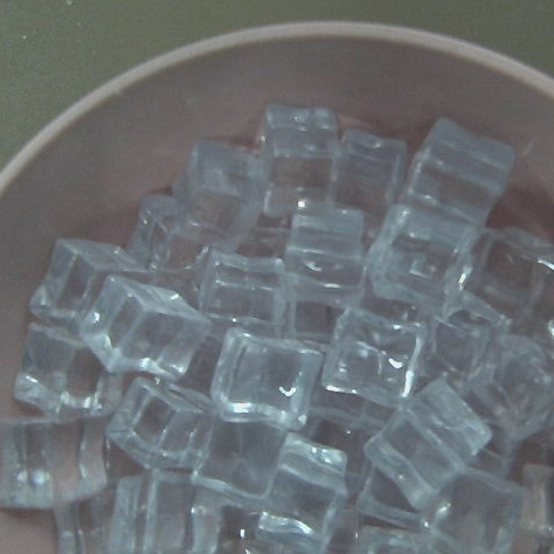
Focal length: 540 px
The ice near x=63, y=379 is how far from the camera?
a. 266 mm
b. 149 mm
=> b
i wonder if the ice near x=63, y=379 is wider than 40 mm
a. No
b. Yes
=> a
